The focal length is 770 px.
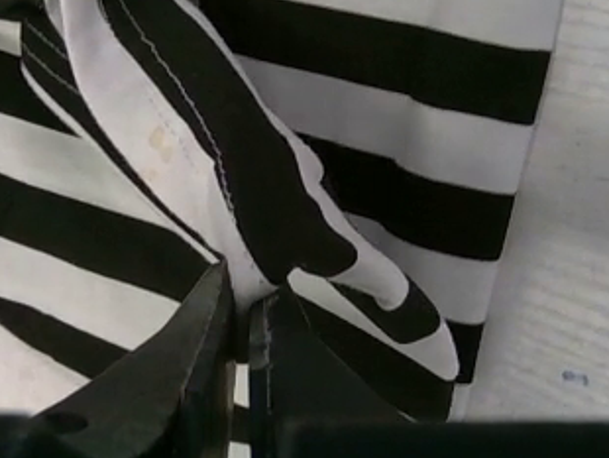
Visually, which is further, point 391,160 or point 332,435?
point 391,160

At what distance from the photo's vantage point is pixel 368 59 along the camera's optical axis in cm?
22.3

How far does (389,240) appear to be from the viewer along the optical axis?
23.0 cm

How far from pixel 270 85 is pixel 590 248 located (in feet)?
0.346

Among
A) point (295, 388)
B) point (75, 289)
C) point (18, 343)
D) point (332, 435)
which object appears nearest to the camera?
point (332, 435)

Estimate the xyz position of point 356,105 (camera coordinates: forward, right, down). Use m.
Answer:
(0.228, 0.015, -0.037)

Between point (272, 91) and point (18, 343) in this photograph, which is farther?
point (18, 343)

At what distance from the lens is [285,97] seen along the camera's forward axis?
23.8 centimetres

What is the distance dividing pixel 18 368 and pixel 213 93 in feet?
0.715

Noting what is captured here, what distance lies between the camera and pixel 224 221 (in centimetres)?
13.9

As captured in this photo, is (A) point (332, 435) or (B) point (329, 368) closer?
(A) point (332, 435)

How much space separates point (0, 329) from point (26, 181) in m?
0.102

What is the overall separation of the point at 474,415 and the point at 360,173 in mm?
79

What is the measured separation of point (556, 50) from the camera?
0.197 m

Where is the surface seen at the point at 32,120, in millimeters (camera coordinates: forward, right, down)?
(253, -91, -36)

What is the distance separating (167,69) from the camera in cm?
16.6

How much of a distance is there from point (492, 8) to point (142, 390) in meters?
0.154

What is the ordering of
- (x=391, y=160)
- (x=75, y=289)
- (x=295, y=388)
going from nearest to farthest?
(x=295, y=388), (x=391, y=160), (x=75, y=289)

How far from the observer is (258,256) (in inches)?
5.30

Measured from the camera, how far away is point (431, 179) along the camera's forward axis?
22.1 cm

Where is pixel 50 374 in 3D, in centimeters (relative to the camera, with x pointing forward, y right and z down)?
(32.1, -10.7, 6.1)

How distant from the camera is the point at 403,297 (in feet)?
0.539

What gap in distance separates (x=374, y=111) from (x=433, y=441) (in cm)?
19.7
